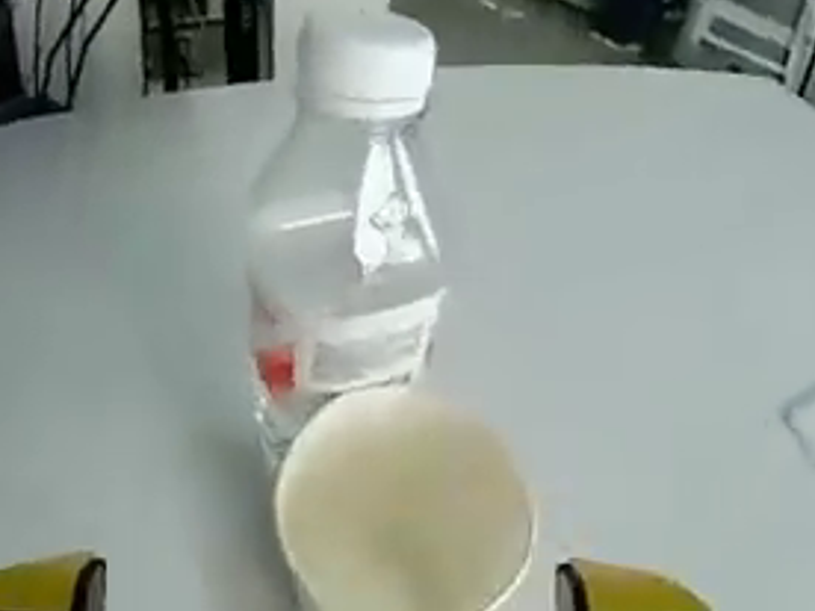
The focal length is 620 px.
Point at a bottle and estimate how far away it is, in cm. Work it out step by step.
Location: (344, 249)
Edge pixels: (248, 242), (434, 237)
Apparent size = √((434 − 248)² + (242 − 237)²) = 186 px
True size ≈ 5.0 cm
Depth = focal length × true size / apparent size = 620 × 5.0 / 186 = 16.7 cm
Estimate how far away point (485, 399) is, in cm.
27.9
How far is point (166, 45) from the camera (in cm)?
170.0
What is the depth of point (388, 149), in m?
0.144
